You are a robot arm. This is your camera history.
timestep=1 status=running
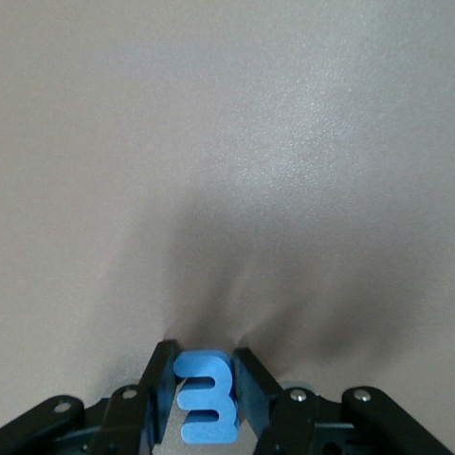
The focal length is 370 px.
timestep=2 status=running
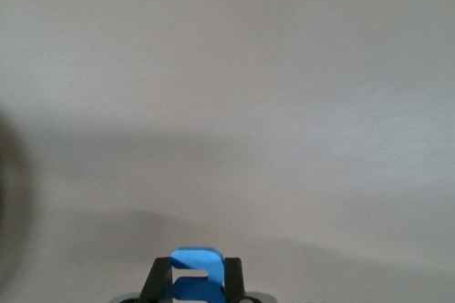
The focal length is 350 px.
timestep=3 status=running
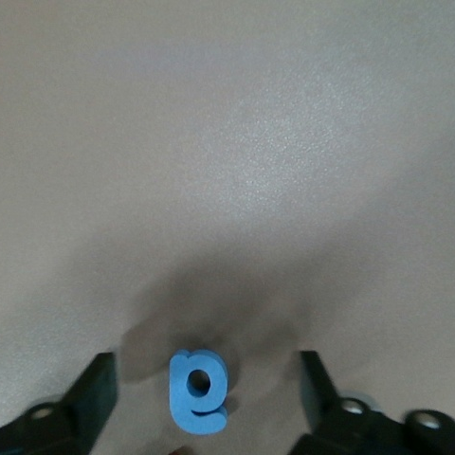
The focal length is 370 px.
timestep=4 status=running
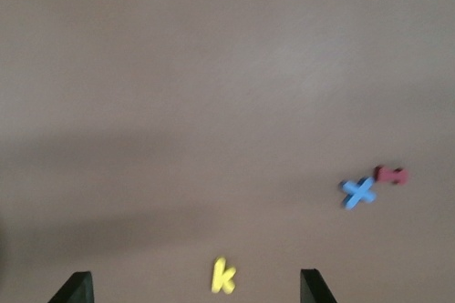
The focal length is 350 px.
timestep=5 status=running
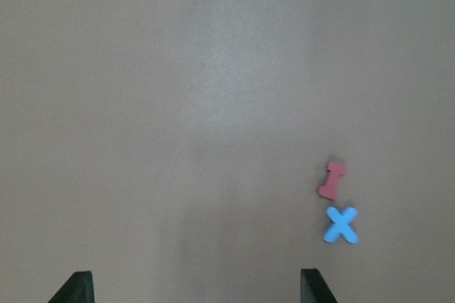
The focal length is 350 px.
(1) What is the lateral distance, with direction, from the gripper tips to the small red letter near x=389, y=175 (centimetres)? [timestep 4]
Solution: right: 19.1 centimeters
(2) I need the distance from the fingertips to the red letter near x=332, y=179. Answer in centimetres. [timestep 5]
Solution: 19.0 centimeters
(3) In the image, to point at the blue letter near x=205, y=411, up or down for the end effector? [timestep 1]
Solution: down
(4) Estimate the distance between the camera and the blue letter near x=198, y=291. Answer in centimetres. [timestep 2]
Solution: 14.6 centimeters
